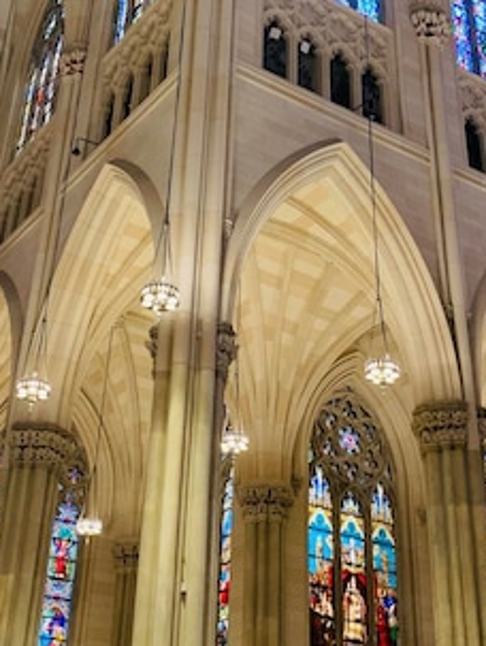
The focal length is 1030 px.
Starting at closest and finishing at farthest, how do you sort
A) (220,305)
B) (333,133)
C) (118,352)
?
1. (220,305)
2. (333,133)
3. (118,352)

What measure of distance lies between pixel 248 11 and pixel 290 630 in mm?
10537

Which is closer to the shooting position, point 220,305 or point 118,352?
point 220,305

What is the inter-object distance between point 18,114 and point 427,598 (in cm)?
1235

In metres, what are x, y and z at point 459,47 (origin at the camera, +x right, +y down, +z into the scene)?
(3.92, -4.96, 18.09)

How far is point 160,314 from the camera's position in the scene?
1173 cm

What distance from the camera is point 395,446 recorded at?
2156 cm

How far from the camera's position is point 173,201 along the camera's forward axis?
488 inches

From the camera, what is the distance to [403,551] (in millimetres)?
20598

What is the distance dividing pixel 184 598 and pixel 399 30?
10.2 metres

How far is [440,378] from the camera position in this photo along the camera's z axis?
13.8m

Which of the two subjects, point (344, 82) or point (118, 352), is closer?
point (344, 82)

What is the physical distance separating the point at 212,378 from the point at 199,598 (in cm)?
231

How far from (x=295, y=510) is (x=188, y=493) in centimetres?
898

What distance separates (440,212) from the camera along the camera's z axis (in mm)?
14840

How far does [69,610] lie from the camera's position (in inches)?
765

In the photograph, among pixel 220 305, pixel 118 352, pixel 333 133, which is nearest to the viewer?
pixel 220 305

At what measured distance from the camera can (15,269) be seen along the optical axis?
1708 centimetres

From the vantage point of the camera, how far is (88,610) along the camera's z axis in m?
19.4

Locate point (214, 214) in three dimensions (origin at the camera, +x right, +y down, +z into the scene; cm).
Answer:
(-35, -131, 1228)

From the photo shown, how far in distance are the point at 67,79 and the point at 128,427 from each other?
23.3ft

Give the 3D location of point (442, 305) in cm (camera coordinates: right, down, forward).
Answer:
(274, -24, 1412)
